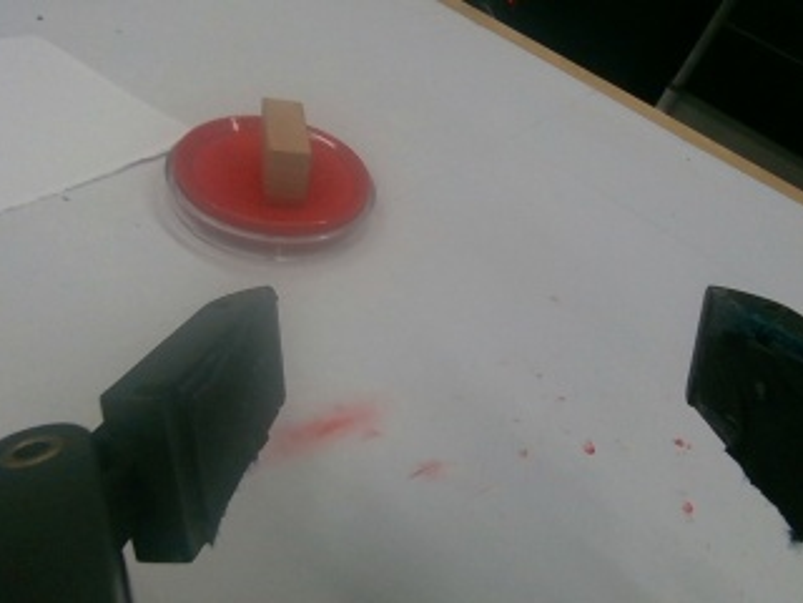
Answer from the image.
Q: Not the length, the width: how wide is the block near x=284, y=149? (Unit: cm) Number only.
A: 1.6
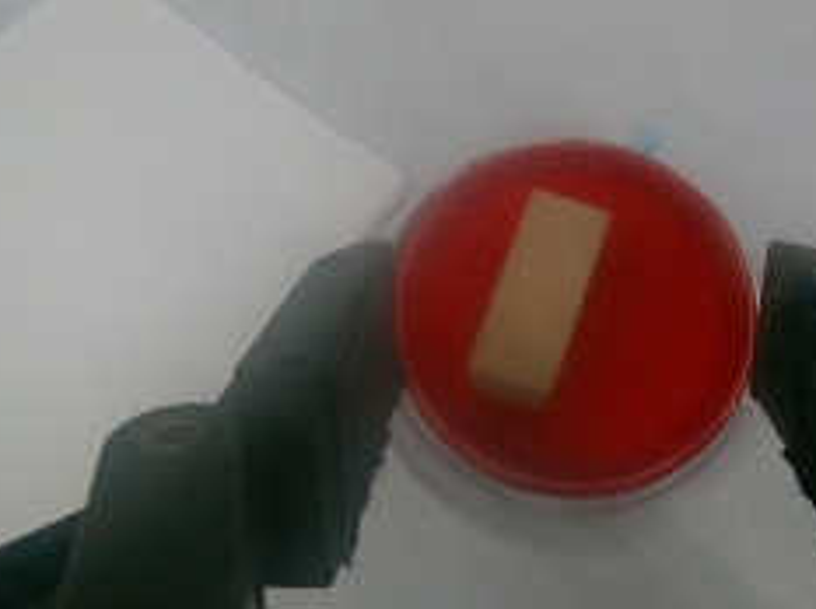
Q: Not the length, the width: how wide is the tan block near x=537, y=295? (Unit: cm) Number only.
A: 1.6
